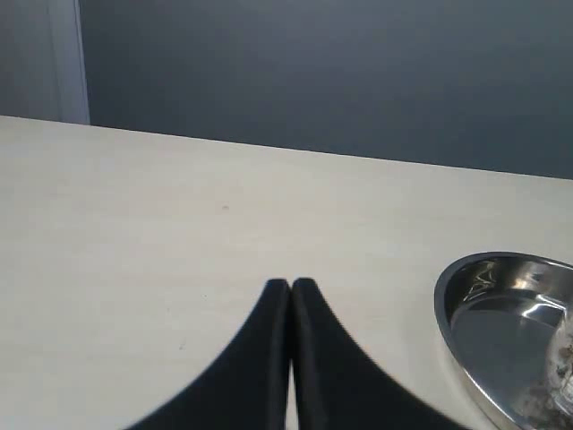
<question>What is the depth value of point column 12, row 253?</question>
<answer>41.2 centimeters</answer>
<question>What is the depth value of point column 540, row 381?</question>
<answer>36.6 centimeters</answer>
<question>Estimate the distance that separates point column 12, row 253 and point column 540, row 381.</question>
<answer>47.4 centimeters</answer>
